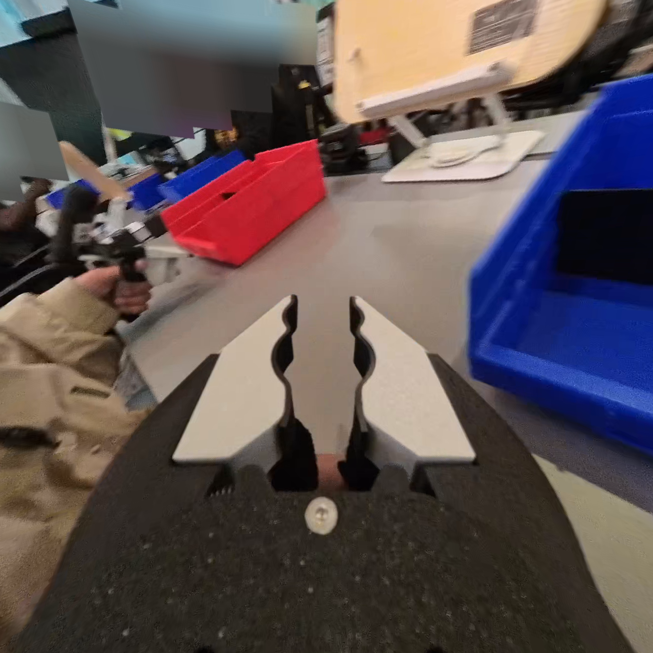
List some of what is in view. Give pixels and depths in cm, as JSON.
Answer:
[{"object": "beige sleeve", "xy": [53, 371], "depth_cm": 31.6}, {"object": "table", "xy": [388, 247], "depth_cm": 37.5}, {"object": "blue bin", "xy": [565, 318], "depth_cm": 21.7}, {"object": "white stand", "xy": [469, 158], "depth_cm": 46.4}, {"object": "red bin", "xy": [254, 208], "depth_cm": 48.0}]

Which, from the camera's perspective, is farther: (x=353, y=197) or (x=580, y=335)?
(x=353, y=197)

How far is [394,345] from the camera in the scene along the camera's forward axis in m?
0.097

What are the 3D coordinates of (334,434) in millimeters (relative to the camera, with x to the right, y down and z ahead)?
(6, 86, 218)

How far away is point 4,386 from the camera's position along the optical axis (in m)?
0.274

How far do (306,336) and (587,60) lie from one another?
5.015 feet

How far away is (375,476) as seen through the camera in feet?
0.601

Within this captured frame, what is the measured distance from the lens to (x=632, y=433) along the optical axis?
0.126m

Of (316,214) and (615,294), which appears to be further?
(316,214)

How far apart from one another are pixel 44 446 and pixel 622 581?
1.390 ft

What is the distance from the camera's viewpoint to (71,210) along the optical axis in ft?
1.270

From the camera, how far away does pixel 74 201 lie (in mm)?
386

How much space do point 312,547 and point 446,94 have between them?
48.2cm

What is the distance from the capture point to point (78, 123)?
2736 millimetres

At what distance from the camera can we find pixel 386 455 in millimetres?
68

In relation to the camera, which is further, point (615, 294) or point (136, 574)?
point (615, 294)

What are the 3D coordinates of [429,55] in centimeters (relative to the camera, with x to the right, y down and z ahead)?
(13.7, -36.1, 36.5)

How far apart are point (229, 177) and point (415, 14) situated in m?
0.437
